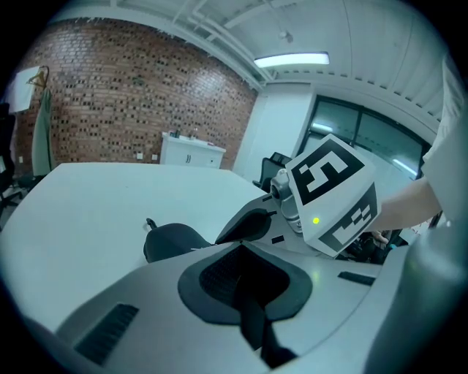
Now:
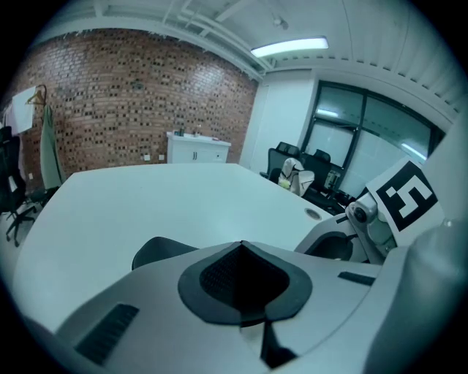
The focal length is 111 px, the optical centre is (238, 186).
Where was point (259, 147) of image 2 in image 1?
[254, 156]
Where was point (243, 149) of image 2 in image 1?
[237, 156]
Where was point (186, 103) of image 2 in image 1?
[185, 105]
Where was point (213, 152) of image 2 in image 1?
[207, 156]
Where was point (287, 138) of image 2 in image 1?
[281, 149]
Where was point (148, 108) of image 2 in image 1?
[147, 106]
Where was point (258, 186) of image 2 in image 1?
[250, 194]
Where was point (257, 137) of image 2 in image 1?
[252, 146]
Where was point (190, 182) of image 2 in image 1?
[181, 186]
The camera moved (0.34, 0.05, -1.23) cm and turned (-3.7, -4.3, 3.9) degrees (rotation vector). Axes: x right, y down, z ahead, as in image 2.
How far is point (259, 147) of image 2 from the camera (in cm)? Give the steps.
Same point in image 1: (254, 156)
Lens distortion: small
With the camera's turn undone = (254, 156) rotated by (3.7, 4.3, -3.9) degrees = (261, 146)
Shift in x = 261 - 259 = 2 px, too small to triangulate
Depth by eye ~ 229.4 cm
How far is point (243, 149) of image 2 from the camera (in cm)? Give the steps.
Same point in image 1: (237, 156)
Lens distortion: small
With the camera's turn undone = (237, 156) rotated by (3.7, 4.3, -3.9) degrees = (243, 148)
Shift in y = 148 - 149 = -1 px, too small to triangulate
Depth by eye ~ 264.1 cm
